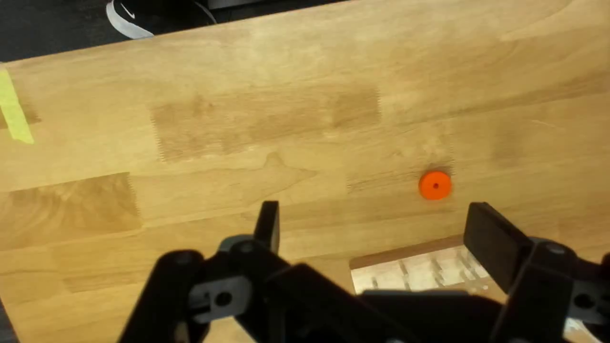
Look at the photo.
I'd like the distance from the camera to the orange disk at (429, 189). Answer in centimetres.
About 43.4 cm from the camera.
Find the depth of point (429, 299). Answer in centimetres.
It's 9.3 cm away.
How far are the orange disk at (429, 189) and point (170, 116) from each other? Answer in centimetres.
Just about 32.9 cm.
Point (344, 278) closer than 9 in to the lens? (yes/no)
No
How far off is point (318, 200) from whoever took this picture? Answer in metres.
I'd say 0.444 m.
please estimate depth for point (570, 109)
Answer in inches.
Roughly 16.4 in.
